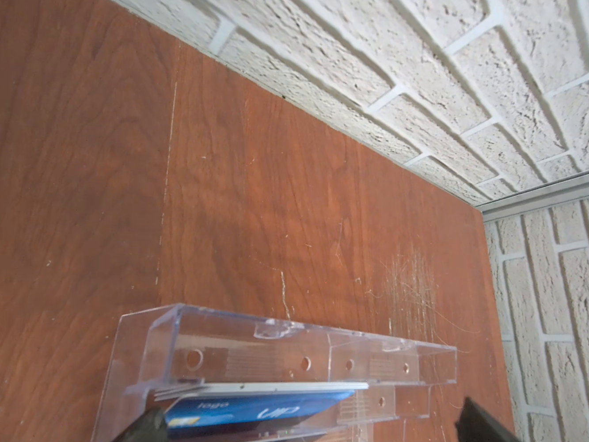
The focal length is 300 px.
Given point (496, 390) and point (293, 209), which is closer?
point (293, 209)

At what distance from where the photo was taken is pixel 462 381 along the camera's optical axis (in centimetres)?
39.1

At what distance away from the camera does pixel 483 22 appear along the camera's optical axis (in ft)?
0.845

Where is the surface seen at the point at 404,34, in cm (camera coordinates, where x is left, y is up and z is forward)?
(-9.8, 15.3, 27.0)

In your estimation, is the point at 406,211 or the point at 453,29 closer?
the point at 453,29

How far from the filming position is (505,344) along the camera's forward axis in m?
0.549

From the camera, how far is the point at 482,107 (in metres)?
0.352

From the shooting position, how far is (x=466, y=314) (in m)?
0.448

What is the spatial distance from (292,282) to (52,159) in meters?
0.173

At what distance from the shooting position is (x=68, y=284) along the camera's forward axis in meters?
0.165

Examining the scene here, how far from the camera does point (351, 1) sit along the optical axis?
24.5 cm

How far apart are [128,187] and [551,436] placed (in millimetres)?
721

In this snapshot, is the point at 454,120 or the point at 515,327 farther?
the point at 515,327

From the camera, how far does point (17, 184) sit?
165 mm

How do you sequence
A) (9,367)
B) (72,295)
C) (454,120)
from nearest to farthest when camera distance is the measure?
1. (9,367)
2. (72,295)
3. (454,120)

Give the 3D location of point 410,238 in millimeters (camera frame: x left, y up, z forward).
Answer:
(-158, -24, 393)

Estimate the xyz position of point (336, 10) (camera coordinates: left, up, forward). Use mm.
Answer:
(-35, 158, 252)

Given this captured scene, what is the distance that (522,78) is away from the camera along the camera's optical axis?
312mm

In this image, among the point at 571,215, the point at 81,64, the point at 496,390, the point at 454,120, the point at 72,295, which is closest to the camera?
the point at 72,295

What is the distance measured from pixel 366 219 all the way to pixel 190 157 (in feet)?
0.664

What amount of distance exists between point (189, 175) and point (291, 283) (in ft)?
0.370

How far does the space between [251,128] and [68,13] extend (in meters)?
0.130

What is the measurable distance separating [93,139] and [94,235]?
5.6 cm
